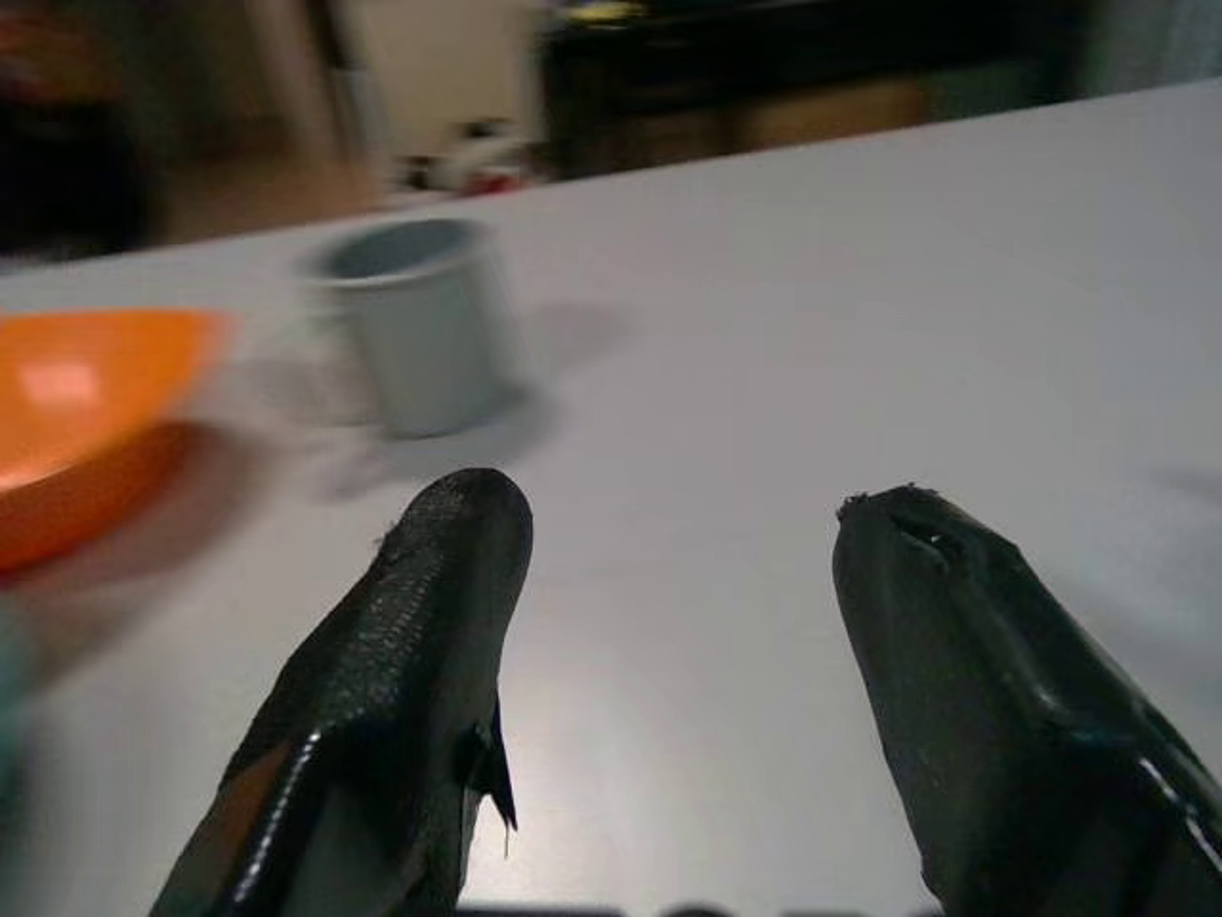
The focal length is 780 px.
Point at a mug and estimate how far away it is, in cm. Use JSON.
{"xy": [413, 291], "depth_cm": 31.8}
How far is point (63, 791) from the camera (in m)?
0.23
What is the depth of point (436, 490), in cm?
8.9
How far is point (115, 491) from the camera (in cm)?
32.3
